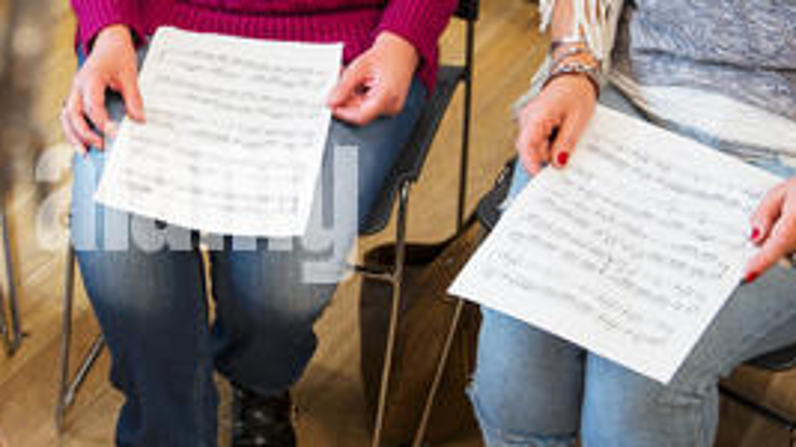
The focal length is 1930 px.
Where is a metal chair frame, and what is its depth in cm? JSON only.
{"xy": [365, 269], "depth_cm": 199.0}
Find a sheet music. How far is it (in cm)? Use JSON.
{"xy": [624, 245], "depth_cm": 175.8}
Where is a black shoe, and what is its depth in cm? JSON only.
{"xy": [260, 445], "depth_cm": 207.8}
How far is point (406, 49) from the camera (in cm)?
190.2
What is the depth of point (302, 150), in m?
1.873
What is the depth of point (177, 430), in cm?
197.1
